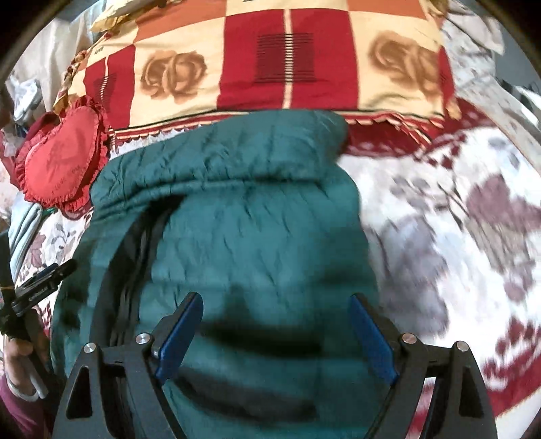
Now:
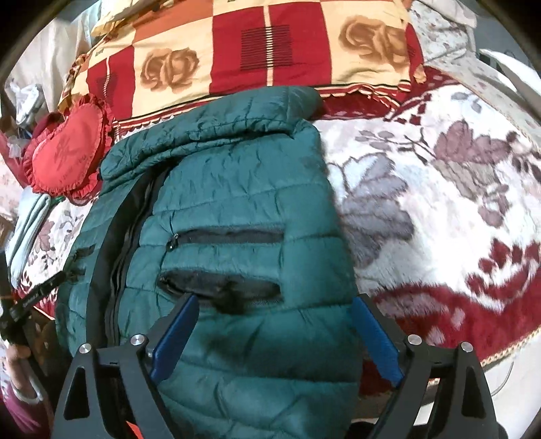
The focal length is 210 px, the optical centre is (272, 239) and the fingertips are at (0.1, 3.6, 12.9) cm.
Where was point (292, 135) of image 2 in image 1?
[325, 190]
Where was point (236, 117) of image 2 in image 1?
[255, 156]
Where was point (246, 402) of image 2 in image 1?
out of view
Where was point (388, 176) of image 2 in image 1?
[428, 253]
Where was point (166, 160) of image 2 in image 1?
[164, 199]
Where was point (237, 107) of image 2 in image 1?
[255, 140]
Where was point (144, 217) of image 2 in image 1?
[143, 281]
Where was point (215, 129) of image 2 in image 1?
[227, 171]
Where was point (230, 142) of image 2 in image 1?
[245, 186]
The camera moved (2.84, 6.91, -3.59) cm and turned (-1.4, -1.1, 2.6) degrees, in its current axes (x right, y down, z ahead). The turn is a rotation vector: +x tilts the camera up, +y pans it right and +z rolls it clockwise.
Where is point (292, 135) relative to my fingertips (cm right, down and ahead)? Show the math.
Match in image 1: (325, 190)
Lens distortion: too large to triangulate
Depth by eye ≈ 22.9 cm
Right of the camera ≈ 2.4 cm
Down from the camera ≈ -12.5 cm
From the fingertips = (right, down, depth) − fingertips = (2.4, -12.5, 22.9) − (0.1, 3.6, 12.9) = (2.3, -16.1, 10.0) cm
Between the fingers? no
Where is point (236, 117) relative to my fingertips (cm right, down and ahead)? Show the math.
Match in image 1: (255, 156)
Lens distortion: too large to triangulate
Depth by eye ≈ 23.8 cm
Right of the camera ≈ -4.7 cm
Down from the camera ≈ -16.1 cm
From the fingertips = (right, down, depth) − fingertips = (-4.7, -16.1, 23.8) − (0.1, 3.6, 12.9) = (-4.8, -19.7, 10.9) cm
Between the fingers? no
